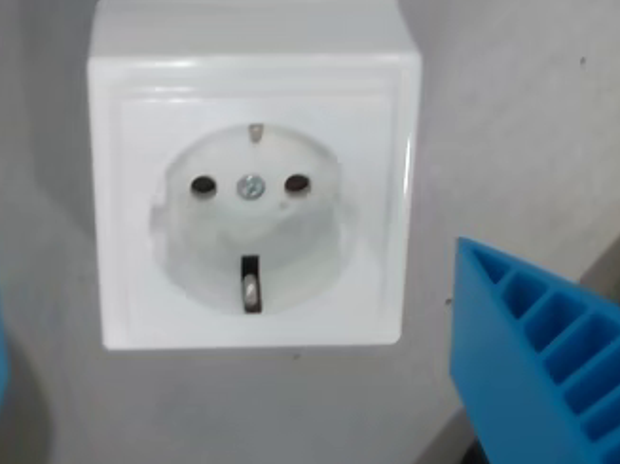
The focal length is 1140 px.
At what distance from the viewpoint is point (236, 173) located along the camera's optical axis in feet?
0.758

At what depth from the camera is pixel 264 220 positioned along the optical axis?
236 mm

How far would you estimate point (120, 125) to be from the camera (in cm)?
20.8

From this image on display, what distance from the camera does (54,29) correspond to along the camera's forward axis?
0.813 feet

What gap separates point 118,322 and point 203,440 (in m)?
0.083

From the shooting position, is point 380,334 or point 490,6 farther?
point 490,6

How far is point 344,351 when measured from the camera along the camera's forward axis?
0.291 metres

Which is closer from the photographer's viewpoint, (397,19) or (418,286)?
(397,19)

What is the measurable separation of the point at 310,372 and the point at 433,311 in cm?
3.5

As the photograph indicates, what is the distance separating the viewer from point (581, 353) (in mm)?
127

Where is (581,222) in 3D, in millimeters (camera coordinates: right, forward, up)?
(65, 283, 2)

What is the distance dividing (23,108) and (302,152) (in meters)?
0.069

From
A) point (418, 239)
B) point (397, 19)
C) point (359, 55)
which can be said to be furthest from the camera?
point (418, 239)

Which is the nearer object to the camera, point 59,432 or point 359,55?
point 359,55

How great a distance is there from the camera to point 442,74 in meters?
0.263

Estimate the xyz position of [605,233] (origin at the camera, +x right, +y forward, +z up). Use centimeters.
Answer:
(7.1, 28.4, -0.1)

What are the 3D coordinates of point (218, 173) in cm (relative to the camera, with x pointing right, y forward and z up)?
(-1.8, 23.1, 1.2)

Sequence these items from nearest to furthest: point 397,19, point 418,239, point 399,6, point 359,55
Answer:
point 359,55 < point 397,19 < point 399,6 < point 418,239

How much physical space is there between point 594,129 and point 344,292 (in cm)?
8.2

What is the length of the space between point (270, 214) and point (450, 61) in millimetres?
58

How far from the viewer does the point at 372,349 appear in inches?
11.50

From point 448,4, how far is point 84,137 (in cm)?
8.6

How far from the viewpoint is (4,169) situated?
26.1 cm
